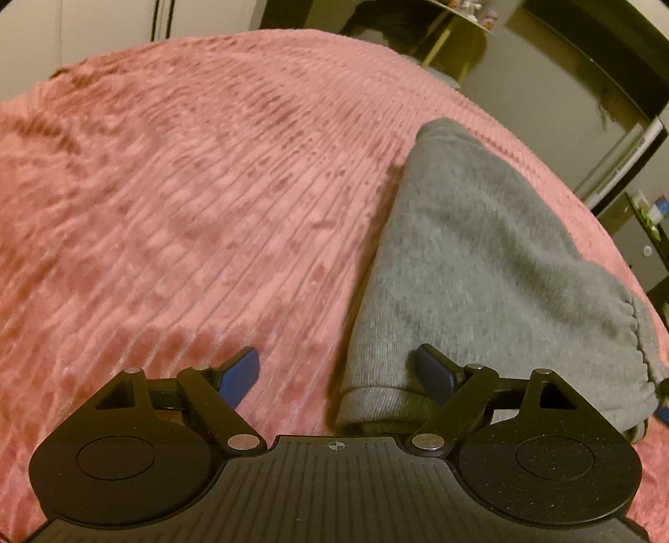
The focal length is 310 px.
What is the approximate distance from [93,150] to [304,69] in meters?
0.304

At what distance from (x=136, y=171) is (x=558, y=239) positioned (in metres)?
0.334

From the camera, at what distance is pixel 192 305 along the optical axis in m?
0.160

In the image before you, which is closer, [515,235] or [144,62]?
[515,235]

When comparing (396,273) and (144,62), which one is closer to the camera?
(396,273)

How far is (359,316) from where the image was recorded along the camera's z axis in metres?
0.166

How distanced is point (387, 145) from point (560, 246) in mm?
209

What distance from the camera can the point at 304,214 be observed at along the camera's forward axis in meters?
0.228

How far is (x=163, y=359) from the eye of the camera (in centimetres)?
13.8

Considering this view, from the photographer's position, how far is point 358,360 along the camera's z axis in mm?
149

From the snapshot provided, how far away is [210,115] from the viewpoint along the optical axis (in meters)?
0.250

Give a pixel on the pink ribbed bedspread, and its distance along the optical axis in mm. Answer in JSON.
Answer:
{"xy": [188, 188], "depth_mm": 200}

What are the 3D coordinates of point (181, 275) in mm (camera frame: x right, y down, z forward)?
(-90, -2, 167)

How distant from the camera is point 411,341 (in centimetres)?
14.9

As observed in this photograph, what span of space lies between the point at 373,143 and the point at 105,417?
331mm

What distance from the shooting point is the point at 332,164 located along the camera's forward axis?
274mm

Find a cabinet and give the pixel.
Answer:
(641, 236)

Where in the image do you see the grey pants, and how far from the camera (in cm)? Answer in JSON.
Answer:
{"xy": [481, 259], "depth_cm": 17.9}

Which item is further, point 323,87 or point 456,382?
point 323,87

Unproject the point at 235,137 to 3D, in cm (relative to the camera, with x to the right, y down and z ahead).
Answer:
(-8.8, -12.3, 24.6)
